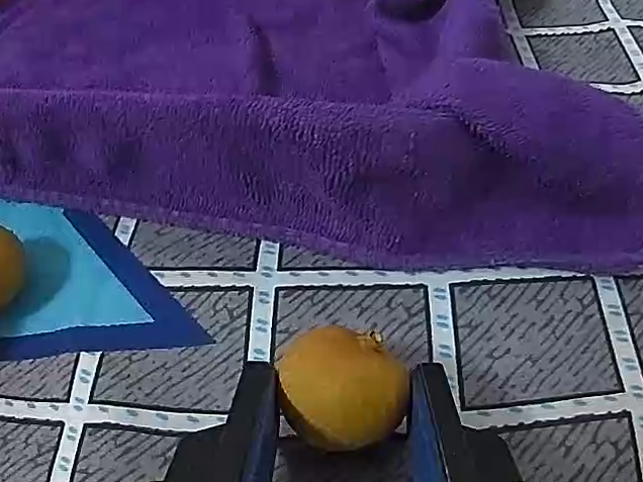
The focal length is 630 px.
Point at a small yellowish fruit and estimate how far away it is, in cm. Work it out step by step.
Position in the image: (343, 390)
Edges: (280, 396), (409, 379)
Apparent size = √((409 - 280)² + (396 - 379)²) = 130 px
Real size ≈ 2.4 cm
Depth = focal length × real size / apparent size = 630 × 2.4 / 130 = 11.6 cm
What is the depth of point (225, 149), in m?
0.147
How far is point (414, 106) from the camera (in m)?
0.139
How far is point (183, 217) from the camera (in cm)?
16.4
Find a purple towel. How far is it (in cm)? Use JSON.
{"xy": [179, 71], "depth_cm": 21.0}
